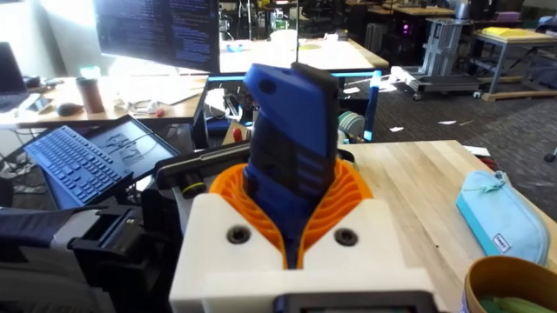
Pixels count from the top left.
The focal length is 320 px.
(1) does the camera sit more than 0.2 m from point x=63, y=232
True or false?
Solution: true
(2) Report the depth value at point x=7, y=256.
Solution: Somewhere near 0.358 m.
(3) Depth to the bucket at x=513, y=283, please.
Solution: About 0.464 m from the camera.
